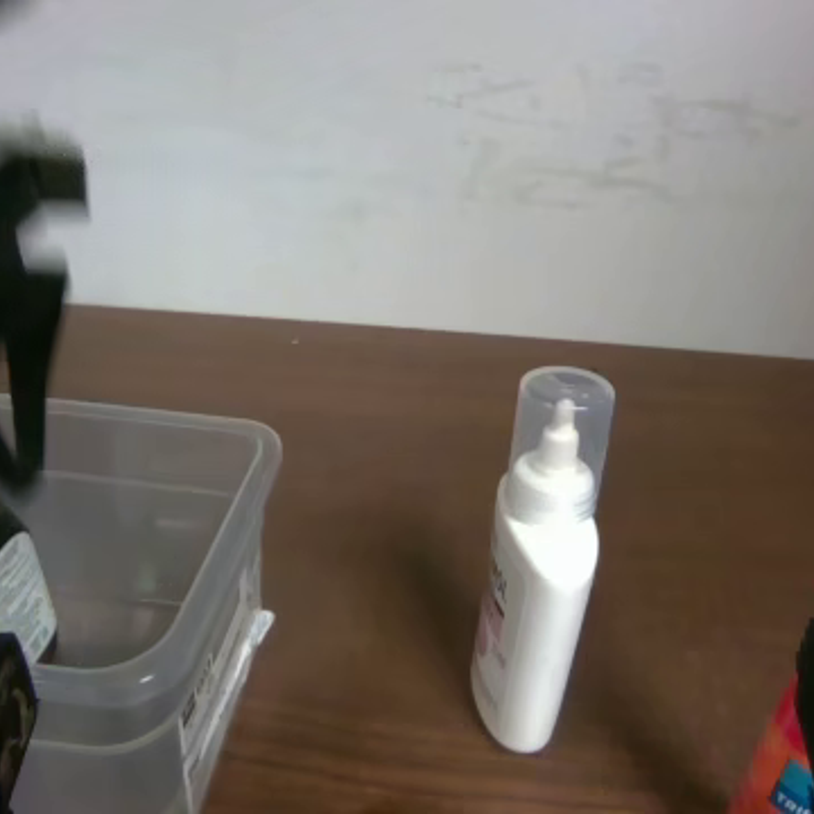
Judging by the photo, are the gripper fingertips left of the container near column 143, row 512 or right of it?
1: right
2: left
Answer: 1
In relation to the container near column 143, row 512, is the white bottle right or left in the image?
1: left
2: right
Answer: 2
